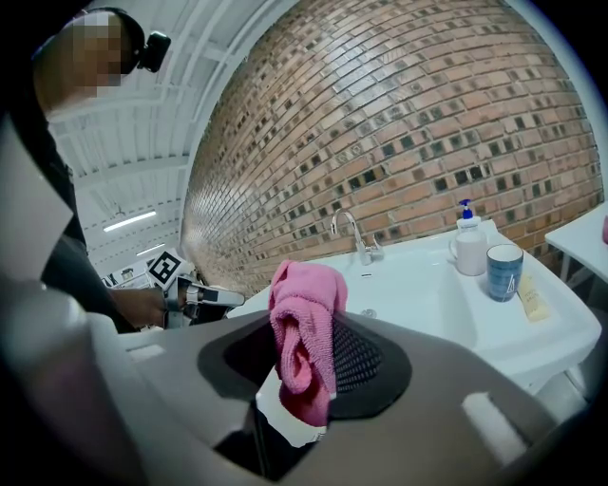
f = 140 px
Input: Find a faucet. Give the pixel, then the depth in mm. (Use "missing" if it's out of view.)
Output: <363, 253>, 554 mm
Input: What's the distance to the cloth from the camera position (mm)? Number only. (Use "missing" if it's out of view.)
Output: 86
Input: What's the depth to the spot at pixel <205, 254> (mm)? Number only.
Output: 2454
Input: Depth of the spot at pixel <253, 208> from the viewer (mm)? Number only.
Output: 1017
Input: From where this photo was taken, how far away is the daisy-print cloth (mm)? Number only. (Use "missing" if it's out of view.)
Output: missing
